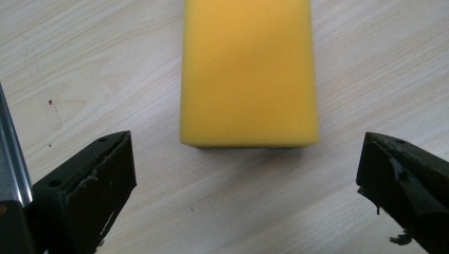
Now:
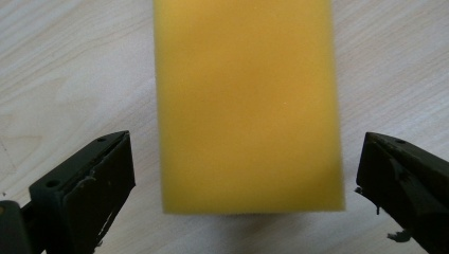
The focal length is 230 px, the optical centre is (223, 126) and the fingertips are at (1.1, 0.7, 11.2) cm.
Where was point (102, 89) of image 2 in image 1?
[137, 66]
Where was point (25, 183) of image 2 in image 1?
[68, 137]
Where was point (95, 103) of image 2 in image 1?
[131, 76]
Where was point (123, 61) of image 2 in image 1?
[155, 46]
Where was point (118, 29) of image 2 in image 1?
[154, 22]
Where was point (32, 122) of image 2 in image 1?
[80, 89]
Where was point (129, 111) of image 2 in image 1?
[157, 82]
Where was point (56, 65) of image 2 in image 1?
[104, 47]
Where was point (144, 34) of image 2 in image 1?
[174, 26]
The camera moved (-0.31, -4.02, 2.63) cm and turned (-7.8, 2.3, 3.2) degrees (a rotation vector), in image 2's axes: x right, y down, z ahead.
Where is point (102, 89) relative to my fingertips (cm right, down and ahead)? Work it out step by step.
Match in image 1: (137, 66)
Lens distortion: small
Corrected for the turn = (137, 66) rotated by (7.8, -2.3, -3.2) degrees = (118, 35)
Disparity in y = 35 − 89 = -54 px
Pixels from centre = 35 − 126 = -91 px
Depth = (focal length × move down − pixels from centre × move ahead) ÷ disparity = (230 × (-4.02) − (-91) × 2.63) ÷ (-54) = (-924.6 − (-239.33)) ÷ (-54) = -685.27 ÷ (-54) = 12.7 cm
Right of the camera = (x − centre x) × depth ÷ focal length = (102 − 223) × 12.7 ÷ 230 = -6.7 cm
Down from the camera = (y − centre y) × depth ÷ focal length = (89 − 126) × 12.7 ÷ 230 = -2.0 cm
Offset = (right, down, depth) − fingertips = (-6.7, -2.0, 12.7) − (1.1, 0.7, 11.2) = (-7.8, -2.7, 1.5) cm
Between the fingers? no
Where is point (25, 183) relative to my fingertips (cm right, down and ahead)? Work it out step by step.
Match in image 1: (68, 137)
Lens distortion: small
Corrected for the turn = (68, 137) rotated by (7.8, -2.3, -3.2) degrees = (54, 115)
Disparity in y = 115 − 183 = -68 px
Pixels from centre = 115 − 126 = -11 px
Depth = (focal length × move down − pixels from centre × move ahead) ÷ disparity = (230 × (-4.02) − (-11) × 2.63) ÷ (-68) = (-924.6 − (-28.93)) ÷ (-68) = -895.67 ÷ (-68) = 13.2 cm
Right of the camera = (x − centre x) × depth ÷ focal length = (25 − 223) × 13.2 ÷ 230 = -11.4 cm
Down from the camera = (y − centre y) × depth ÷ focal length = (183 − 126) × 13.2 ÷ 230 = 3.3 cm
Offset = (right, down, depth) − fingertips = (-11.4, 3.3, 13.2) − (1.1, 0.7, 11.2) = (-12.5, 2.6, 2.0) cm
Between the fingers? no
